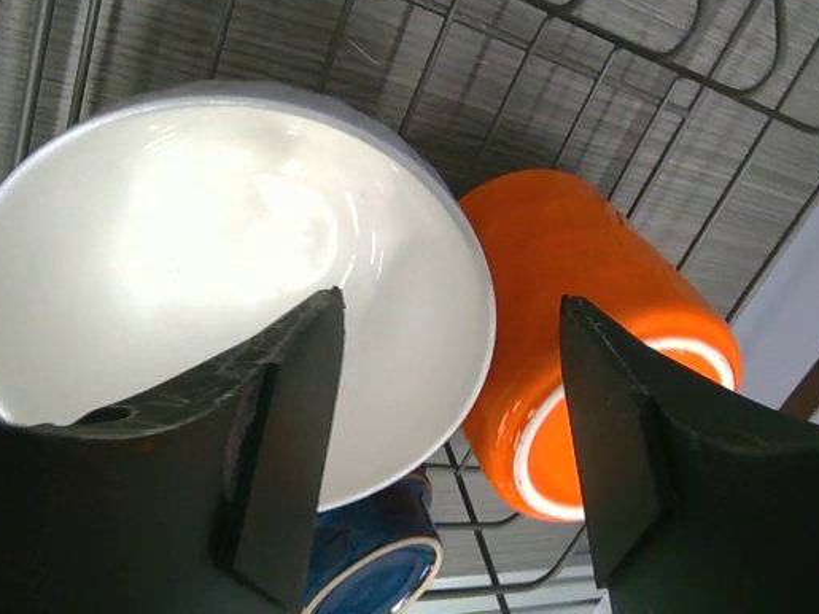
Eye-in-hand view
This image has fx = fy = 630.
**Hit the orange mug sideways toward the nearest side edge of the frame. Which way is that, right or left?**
Right

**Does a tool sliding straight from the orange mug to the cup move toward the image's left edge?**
Yes

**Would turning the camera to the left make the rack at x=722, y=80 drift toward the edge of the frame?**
Yes

